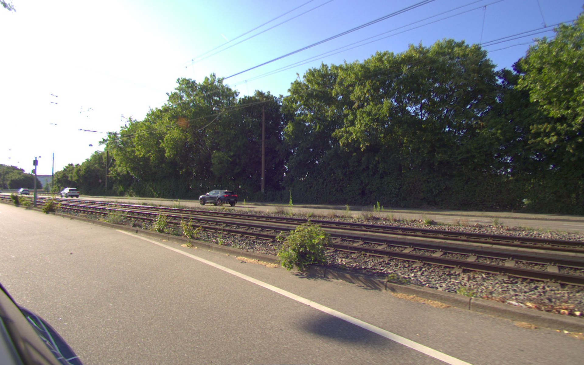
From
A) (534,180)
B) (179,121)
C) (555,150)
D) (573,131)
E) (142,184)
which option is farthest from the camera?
(142,184)

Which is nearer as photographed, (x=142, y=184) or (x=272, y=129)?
(x=272, y=129)

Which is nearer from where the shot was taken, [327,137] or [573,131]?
[573,131]

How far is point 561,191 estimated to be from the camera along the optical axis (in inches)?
786

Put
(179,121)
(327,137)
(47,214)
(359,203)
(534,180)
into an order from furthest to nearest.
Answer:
1. (179,121)
2. (327,137)
3. (359,203)
4. (534,180)
5. (47,214)

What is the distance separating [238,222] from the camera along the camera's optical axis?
12.7 m

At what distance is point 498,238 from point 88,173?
277 ft

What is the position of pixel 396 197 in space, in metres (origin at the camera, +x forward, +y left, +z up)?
(27.08, -9.70, -1.39)

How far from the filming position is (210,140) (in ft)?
138

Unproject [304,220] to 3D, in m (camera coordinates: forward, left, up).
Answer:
(13.46, -0.78, -1.70)

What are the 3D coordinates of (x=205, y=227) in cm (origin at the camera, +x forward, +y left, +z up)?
(1071, 290, -156)

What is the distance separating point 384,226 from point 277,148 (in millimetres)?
26927

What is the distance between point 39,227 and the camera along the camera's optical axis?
11.4 metres

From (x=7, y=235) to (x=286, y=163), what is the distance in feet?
102

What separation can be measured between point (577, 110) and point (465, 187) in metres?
7.94

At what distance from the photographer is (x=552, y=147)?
63.4 ft

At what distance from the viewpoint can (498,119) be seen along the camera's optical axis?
72.0ft

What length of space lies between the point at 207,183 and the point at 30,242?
3684 centimetres

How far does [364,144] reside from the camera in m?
26.5

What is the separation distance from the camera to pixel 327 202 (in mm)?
31455

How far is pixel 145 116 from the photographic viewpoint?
51.1m

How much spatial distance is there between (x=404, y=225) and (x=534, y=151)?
15.1m

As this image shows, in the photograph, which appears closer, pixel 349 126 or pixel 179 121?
pixel 349 126
